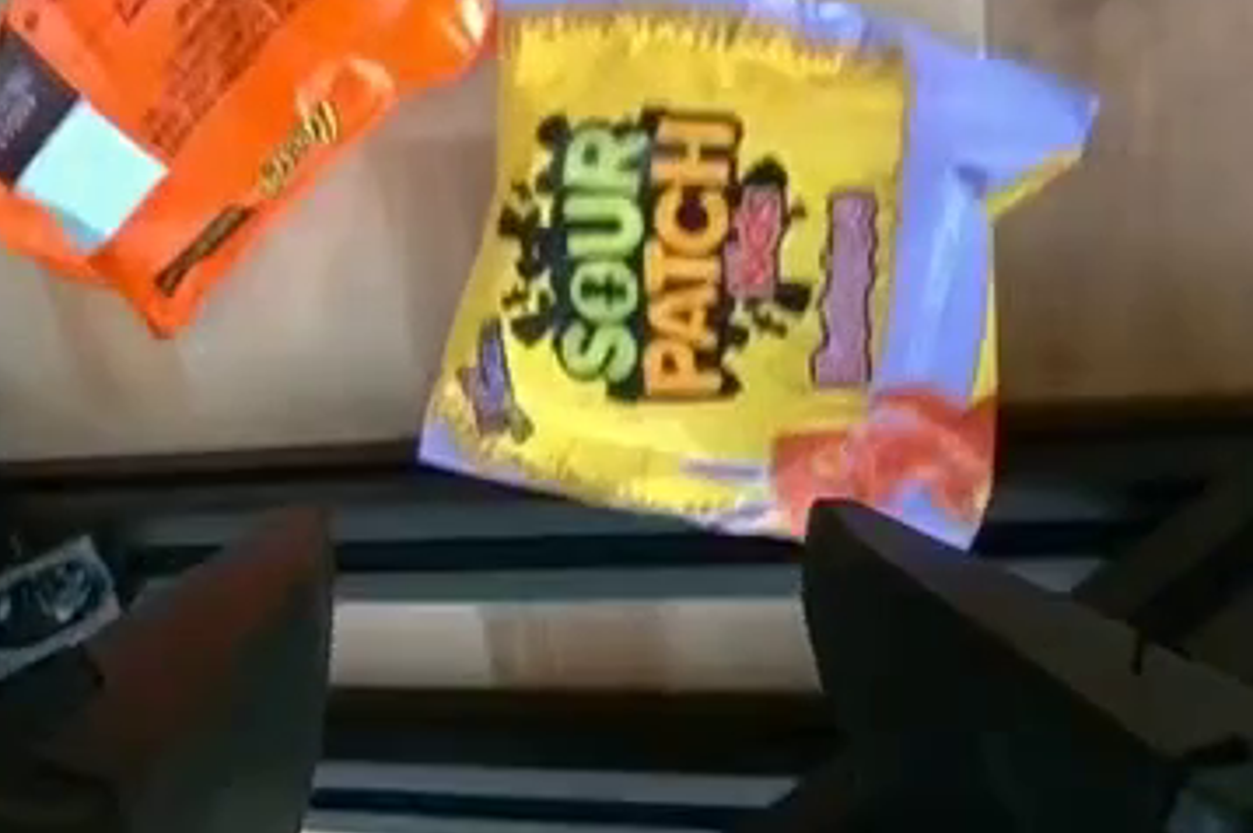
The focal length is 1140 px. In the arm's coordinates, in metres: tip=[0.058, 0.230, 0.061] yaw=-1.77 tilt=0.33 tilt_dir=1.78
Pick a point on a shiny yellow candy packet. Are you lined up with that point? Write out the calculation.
Shiny yellow candy packet: pixel (740, 281)
Where the gripper would land: (668, 327)
Error right in the picture ≈ 0.009 m
Error up in the picture ≈ 0.008 m
Picture right, in the arm's axes = (cos(yaw), sin(yaw)) = (cos(-1.77), sin(-1.77)) = (-0.198, -0.980)
Picture up, in the arm's axes = (-sin(yaw), cos(yaw)) = (0.980, -0.198)
Move = error right × picture right + error up × picture up = 0.009 × (-0.198, -0.980) + 0.008 × (0.980, -0.198) = (0.006, -0.010) m
Goal = tip + move = (0.058, 0.230) + (0.006, -0.010) = (0.064, 0.220) m
Distance to move = √(0.006² + (-0.010)²) = 0.012 m
Lined up (within 0.02 m)? 0.012 < 0.02, so yes
